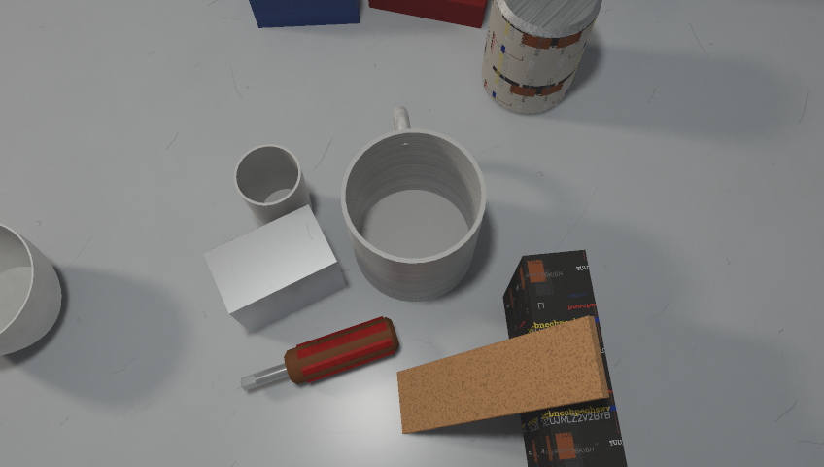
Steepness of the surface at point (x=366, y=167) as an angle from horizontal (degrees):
90
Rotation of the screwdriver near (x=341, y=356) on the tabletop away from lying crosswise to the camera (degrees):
19
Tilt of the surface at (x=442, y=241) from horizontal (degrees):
0
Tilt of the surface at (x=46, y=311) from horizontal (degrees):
81
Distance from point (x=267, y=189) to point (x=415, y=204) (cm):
11
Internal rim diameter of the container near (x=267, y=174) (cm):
4
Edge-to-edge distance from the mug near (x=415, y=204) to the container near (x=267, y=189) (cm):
3
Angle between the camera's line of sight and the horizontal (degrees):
70
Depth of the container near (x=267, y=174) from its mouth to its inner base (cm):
7
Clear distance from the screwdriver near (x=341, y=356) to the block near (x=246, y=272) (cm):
3
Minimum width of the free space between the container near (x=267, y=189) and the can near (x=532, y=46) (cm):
17
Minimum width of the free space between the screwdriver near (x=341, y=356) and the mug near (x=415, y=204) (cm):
2
